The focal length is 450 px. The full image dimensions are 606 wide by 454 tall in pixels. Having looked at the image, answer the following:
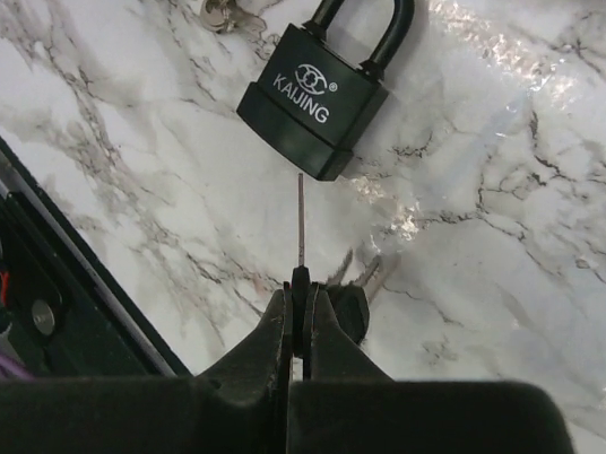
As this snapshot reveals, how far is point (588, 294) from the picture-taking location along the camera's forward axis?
0.551 feet

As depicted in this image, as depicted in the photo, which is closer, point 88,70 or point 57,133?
point 88,70

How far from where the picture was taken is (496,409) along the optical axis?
3.2 centimetres

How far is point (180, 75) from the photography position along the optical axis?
0.862ft

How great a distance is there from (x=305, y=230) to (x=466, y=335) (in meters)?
0.094

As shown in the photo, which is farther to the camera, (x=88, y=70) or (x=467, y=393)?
(x=88, y=70)

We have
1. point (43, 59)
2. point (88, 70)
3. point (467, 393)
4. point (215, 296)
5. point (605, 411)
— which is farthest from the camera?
point (43, 59)

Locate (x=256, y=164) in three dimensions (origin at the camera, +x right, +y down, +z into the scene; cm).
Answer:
(-2.5, -3.4, 24.3)

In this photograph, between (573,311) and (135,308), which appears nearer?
(573,311)

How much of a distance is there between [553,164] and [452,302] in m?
0.072

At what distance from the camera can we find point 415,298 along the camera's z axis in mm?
206

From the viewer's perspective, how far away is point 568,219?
168 millimetres

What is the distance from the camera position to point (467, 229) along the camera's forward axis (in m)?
0.189

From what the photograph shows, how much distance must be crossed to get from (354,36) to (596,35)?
9.7cm

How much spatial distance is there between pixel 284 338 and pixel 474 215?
0.396 ft

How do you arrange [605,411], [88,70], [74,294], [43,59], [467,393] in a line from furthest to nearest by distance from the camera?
1. [74,294]
2. [43,59]
3. [88,70]
4. [605,411]
5. [467,393]

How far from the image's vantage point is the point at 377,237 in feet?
0.696

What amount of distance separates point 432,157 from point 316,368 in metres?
0.136

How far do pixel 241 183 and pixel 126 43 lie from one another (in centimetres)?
12.2

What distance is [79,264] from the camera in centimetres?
35.7

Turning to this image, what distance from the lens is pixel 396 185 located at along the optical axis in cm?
20.4

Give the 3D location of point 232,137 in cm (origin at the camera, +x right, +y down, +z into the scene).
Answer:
(-3.9, -5.0, 24.9)

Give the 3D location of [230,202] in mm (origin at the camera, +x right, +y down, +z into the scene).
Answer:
(-41, -14, 257)
